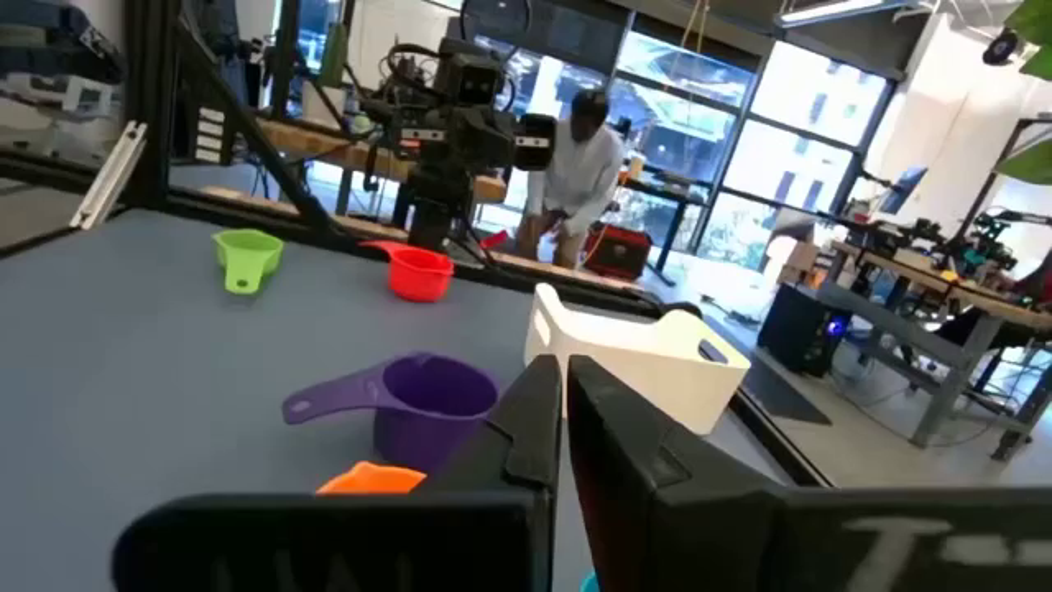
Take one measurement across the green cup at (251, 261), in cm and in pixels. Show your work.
Real size ≈ 5.7 cm
Edges: (219, 261), (278, 261)
Apparent size = 278 - 219 = 59 px
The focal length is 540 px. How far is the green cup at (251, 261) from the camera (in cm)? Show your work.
Distance = focal length × real size / apparent size = 540 × 5.7 / 59 = 52.2 cm
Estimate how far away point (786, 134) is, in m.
4.736
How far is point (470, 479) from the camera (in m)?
0.061
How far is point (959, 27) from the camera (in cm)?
413.1
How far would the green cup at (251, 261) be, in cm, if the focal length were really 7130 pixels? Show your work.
Distance = focal length × real size / apparent size = 7130 × 5.7 / 59 = 688.8 cm
